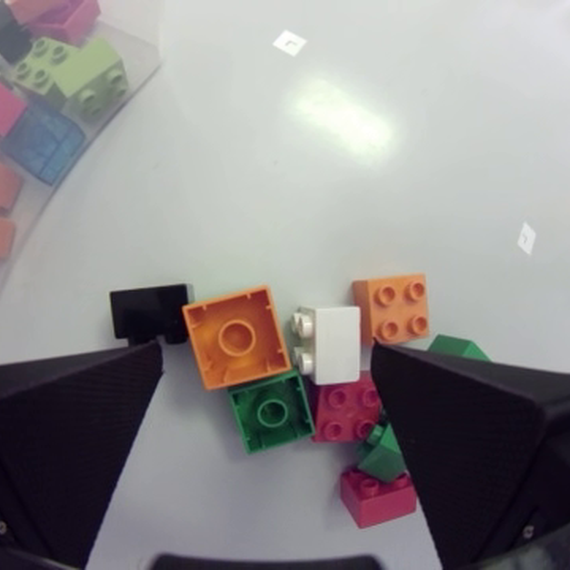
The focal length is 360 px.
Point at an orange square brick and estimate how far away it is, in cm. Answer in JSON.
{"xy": [239, 349], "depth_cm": 12.5}
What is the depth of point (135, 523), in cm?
15.2
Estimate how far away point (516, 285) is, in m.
0.189
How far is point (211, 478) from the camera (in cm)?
15.9
